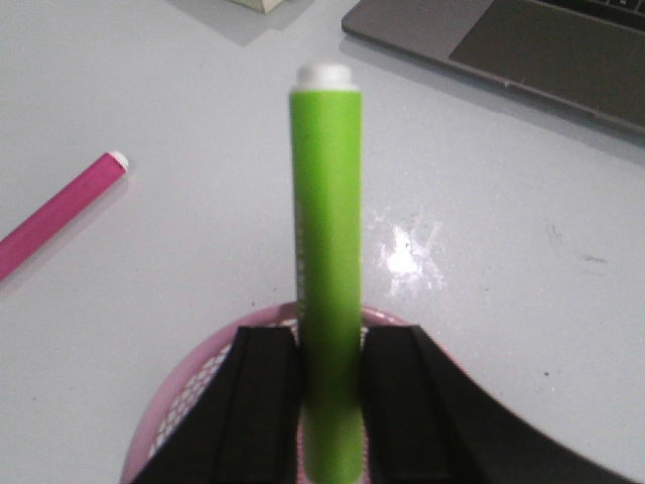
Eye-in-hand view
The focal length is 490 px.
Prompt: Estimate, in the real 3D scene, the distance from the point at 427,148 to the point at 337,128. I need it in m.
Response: 0.215 m

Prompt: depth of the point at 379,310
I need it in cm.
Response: 24.1 cm

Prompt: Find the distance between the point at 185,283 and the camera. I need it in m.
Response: 0.256 m

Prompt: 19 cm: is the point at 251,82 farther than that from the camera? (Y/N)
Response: Y

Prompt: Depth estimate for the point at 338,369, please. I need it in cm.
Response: 10.6 cm

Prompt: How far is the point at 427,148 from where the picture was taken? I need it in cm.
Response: 29.6 cm

